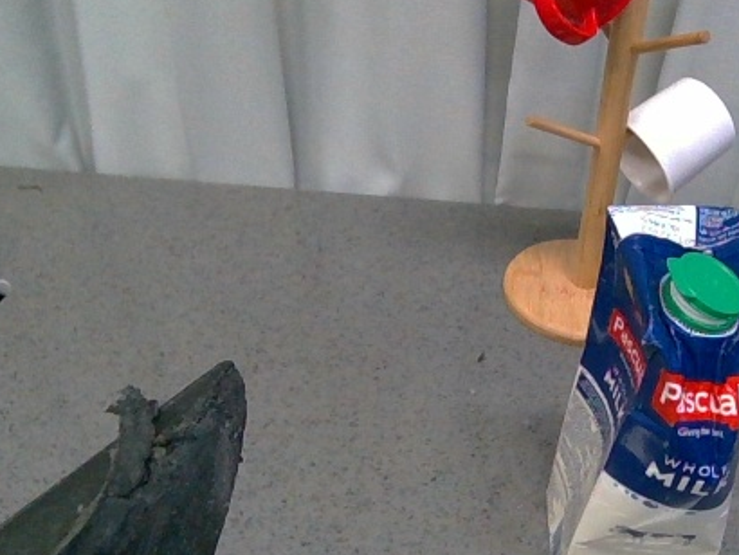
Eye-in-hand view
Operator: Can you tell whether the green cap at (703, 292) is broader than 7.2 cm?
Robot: no
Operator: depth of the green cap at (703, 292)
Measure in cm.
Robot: Approximately 27.1 cm.
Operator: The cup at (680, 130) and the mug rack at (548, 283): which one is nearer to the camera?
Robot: The cup sits closer.
